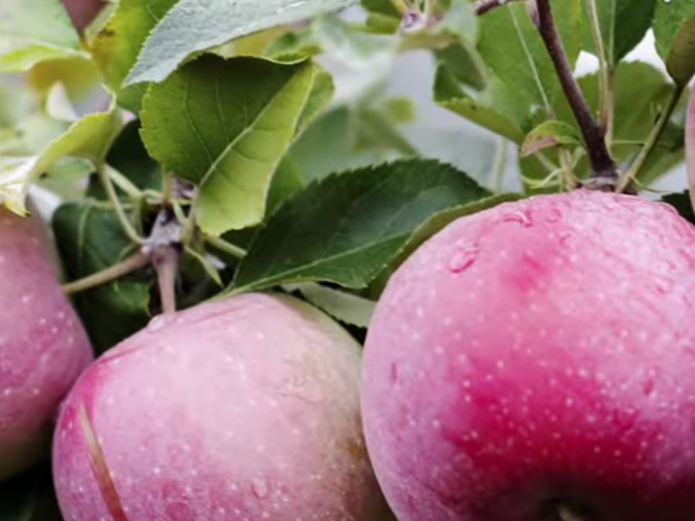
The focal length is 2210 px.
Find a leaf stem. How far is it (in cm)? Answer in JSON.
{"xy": [652, 140], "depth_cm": 48.5}
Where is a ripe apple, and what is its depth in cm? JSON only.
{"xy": [559, 387], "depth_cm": 41.7}
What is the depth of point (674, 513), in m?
0.435
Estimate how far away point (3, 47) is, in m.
0.528
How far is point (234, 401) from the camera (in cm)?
47.2
